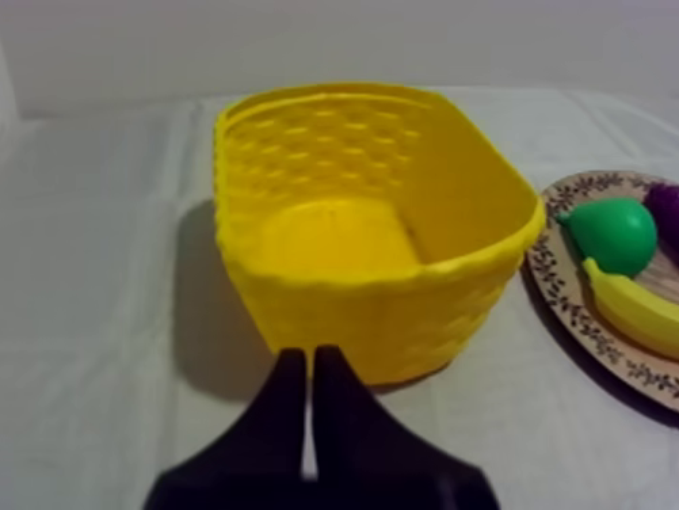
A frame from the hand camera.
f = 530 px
measured distance pixel (670, 23) to pixel (614, 103) (millimeters) = 190
depth to pixel (348, 111) (millimeters) = 437
nearer the camera, pixel (147, 208) or pixel (670, 23) = pixel (147, 208)
